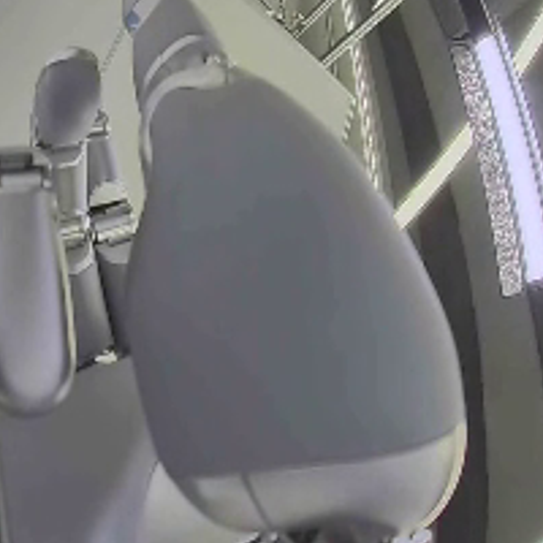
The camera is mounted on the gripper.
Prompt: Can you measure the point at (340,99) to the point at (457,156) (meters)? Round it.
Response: ~0.70 m

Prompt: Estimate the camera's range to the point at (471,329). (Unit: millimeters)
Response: ~2444 mm

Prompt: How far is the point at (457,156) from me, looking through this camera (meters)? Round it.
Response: ~1.65 m

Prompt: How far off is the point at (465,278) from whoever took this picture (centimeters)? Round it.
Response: ~248 cm

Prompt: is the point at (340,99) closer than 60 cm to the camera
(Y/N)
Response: N

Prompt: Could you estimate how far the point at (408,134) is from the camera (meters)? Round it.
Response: ~2.62 m

